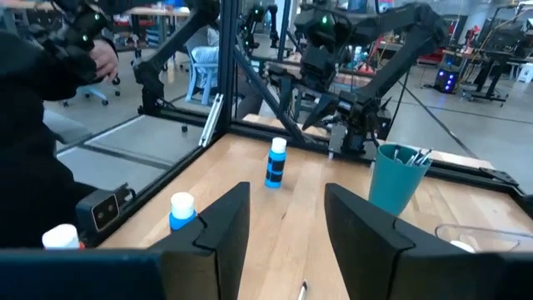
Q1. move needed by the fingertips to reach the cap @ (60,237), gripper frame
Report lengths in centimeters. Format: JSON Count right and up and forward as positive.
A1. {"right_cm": -20.8, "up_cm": -11.6, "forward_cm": 11.5}

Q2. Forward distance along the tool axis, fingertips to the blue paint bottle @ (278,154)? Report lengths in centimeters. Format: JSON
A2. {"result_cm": 38.7}

